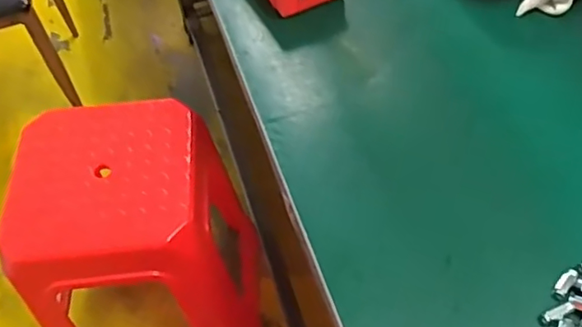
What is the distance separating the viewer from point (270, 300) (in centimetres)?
136.3

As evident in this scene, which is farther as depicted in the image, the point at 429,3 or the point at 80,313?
the point at 80,313

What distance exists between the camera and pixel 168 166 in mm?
955

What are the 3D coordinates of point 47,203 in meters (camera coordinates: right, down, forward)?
(-0.382, 0.062, 0.935)

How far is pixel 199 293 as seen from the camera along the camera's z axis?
98.4 centimetres

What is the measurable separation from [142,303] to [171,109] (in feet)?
2.116

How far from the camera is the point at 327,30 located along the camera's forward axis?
0.755 meters

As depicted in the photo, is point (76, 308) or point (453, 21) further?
point (76, 308)

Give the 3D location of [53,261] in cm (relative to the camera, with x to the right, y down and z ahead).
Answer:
(-35.4, 14.6, 89.2)

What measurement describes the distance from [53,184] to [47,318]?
220mm

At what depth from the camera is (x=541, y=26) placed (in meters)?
0.698

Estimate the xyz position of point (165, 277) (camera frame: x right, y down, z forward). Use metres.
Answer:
(-0.200, 0.182, 0.949)

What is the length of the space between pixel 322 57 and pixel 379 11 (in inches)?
4.31

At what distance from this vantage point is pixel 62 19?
210.1cm

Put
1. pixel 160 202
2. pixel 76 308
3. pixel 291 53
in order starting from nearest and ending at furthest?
1. pixel 291 53
2. pixel 160 202
3. pixel 76 308

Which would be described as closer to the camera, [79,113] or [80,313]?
[79,113]

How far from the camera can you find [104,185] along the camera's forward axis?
95.2 cm

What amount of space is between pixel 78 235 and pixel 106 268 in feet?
0.215

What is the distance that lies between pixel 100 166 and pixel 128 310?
607 millimetres

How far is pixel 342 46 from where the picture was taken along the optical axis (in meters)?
0.743

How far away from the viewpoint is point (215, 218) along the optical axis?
141.2 cm

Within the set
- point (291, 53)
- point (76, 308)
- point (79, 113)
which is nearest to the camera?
point (291, 53)

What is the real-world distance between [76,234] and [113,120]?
21.7 centimetres
